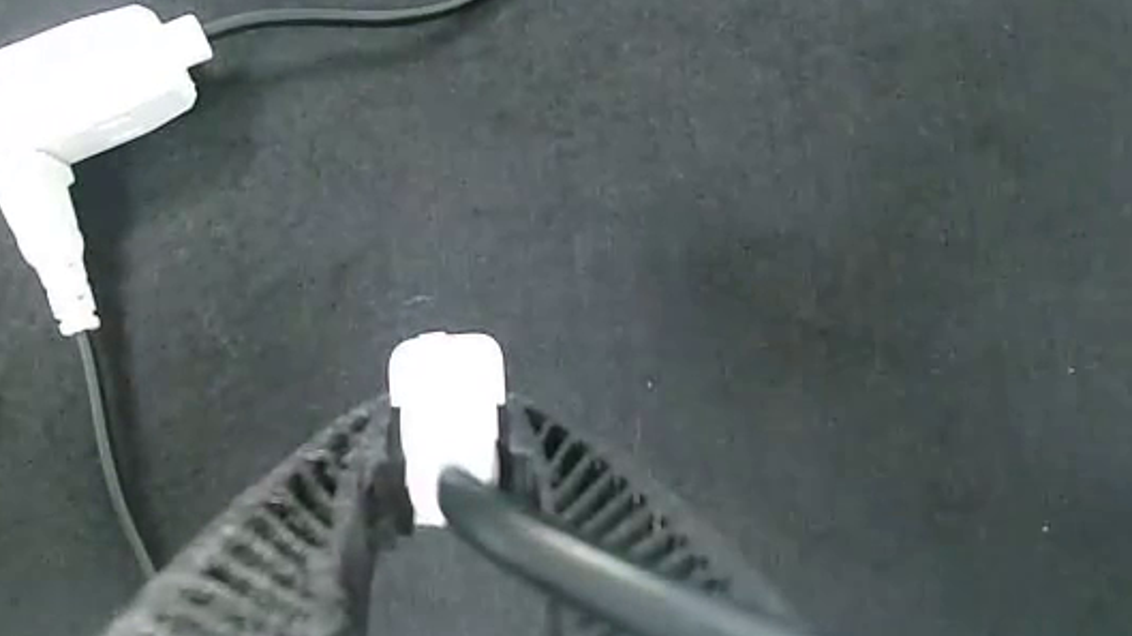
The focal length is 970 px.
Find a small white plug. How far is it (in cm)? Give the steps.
Position in the image: (446, 375)
Edge pixels: (401, 429), (497, 429)
Span in the image = 497 - 401 = 96 px
True span: about 1.2 cm
Depth = focal length * true span / span in the image = 970 * 1.2 / 96 = 12.1 cm
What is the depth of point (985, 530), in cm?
22.8
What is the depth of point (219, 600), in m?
0.09
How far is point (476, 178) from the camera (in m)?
0.23
